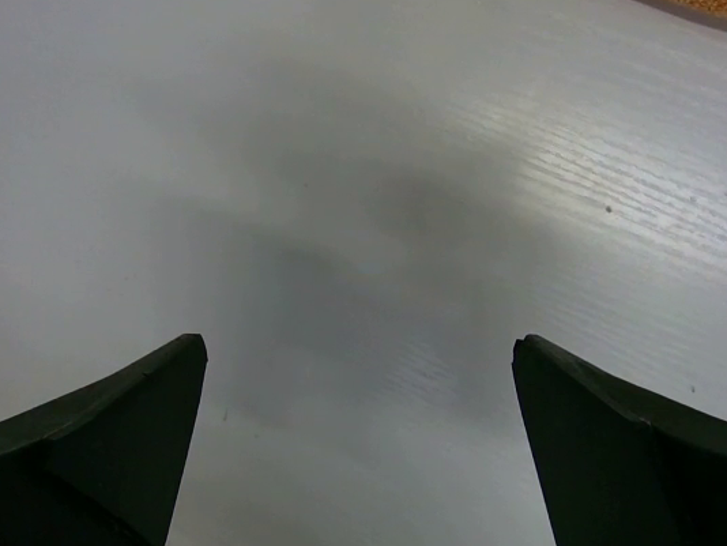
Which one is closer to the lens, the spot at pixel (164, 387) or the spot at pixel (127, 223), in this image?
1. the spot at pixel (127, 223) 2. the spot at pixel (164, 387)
2.
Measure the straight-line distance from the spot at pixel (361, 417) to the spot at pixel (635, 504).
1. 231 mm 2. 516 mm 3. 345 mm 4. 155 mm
4.
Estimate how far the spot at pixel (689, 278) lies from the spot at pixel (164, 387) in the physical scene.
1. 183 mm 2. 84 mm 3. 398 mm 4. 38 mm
1.
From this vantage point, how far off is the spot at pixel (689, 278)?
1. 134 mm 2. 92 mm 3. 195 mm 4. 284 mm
3.
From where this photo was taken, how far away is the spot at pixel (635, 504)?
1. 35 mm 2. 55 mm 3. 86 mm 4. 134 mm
3.
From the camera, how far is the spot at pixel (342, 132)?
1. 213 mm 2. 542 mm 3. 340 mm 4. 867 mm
1.
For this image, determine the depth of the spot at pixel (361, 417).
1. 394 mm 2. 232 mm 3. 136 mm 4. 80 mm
2.
